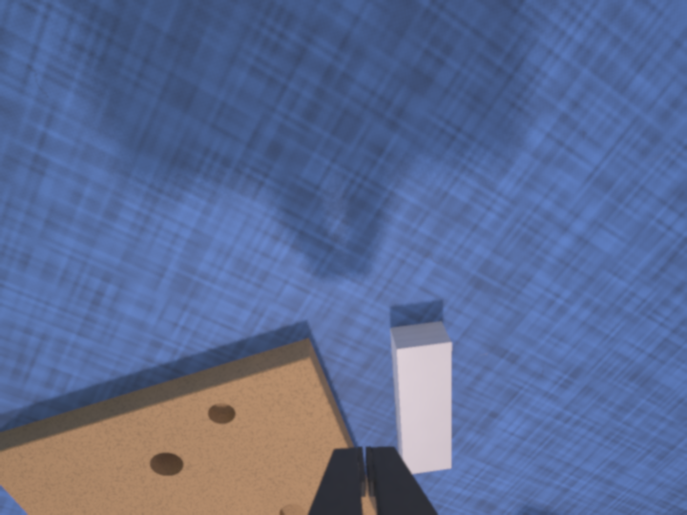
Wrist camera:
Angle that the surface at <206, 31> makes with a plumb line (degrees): 90°
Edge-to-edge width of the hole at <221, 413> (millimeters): 11 mm
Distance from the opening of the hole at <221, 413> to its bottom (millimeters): 6 mm
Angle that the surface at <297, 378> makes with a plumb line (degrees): 90°
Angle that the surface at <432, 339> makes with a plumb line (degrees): 2°
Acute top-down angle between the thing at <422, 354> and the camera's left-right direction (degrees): 85°
